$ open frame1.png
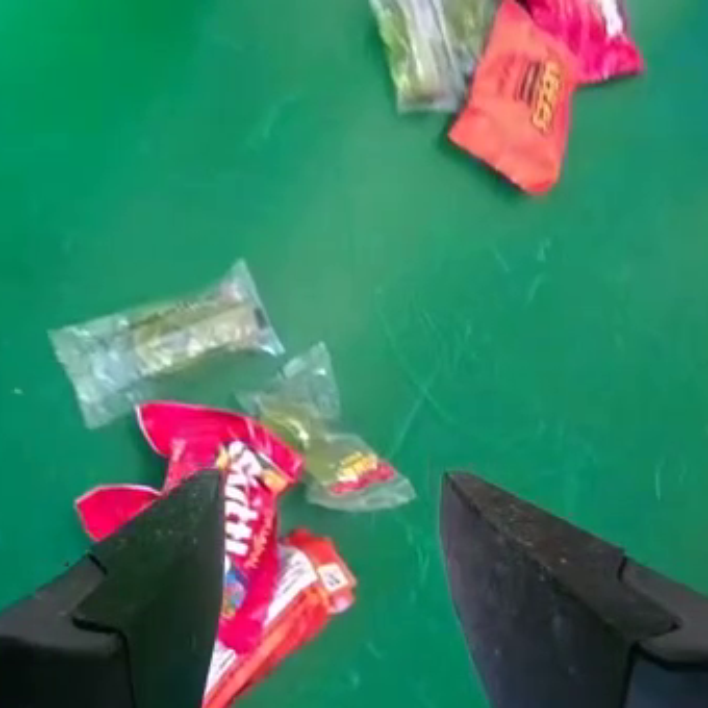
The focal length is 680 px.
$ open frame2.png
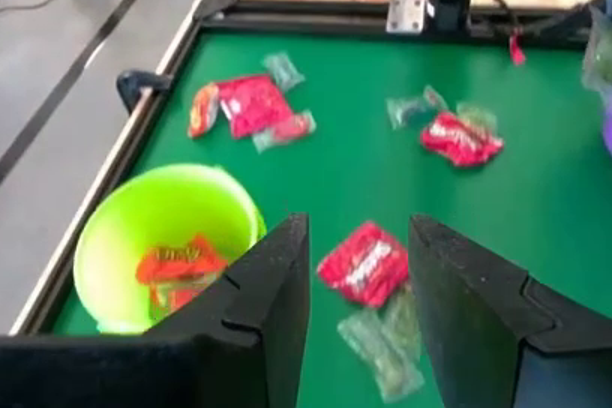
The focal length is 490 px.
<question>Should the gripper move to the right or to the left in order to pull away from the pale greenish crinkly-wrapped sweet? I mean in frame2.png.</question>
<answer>left</answer>
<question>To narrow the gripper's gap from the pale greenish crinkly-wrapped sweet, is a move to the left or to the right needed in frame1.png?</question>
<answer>left</answer>
